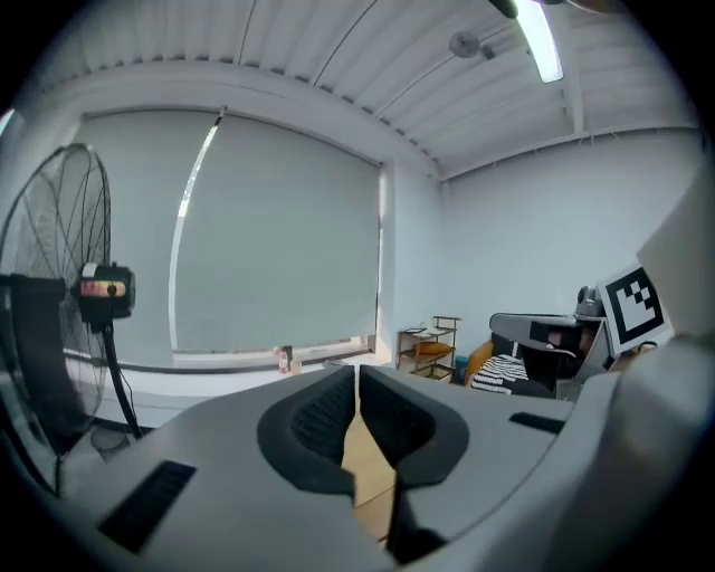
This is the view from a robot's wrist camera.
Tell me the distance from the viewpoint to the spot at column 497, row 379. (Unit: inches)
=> 44.5 inches
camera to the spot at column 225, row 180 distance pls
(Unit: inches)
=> 40.6 inches
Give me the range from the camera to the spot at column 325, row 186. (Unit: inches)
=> 60.6 inches
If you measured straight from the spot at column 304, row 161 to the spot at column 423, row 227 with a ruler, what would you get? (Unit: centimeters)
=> 158.5 centimeters
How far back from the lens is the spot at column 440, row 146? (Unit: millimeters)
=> 1848 millimeters
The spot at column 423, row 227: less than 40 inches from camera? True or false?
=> False
